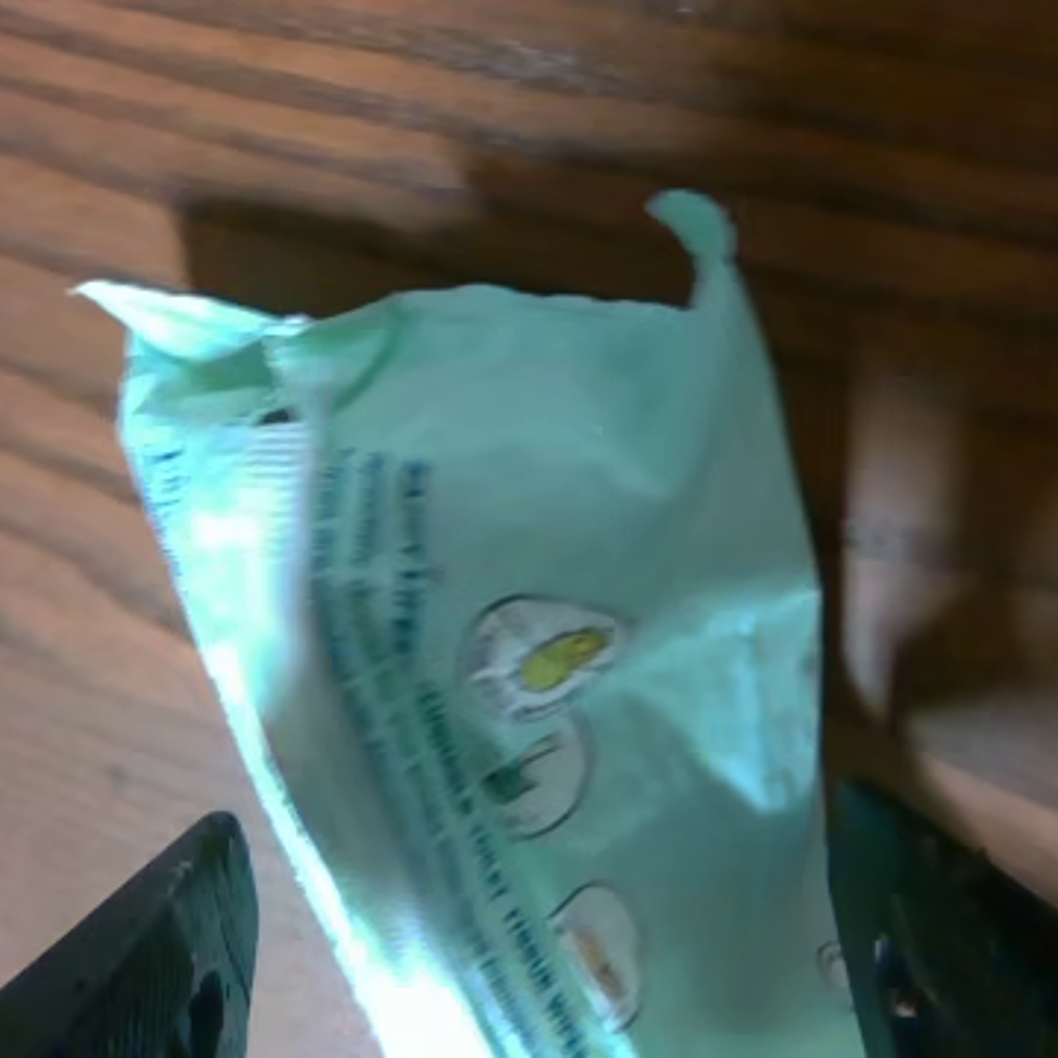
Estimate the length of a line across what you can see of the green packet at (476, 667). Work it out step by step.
Real span ≈ 5.4 cm
Edges: (226, 707), (818, 614)
Span in the image = √((818 − 226)² + (707 − 614)²) = 599 px
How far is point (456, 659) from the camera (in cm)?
7.8
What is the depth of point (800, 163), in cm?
8.7
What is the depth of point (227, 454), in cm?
7.9
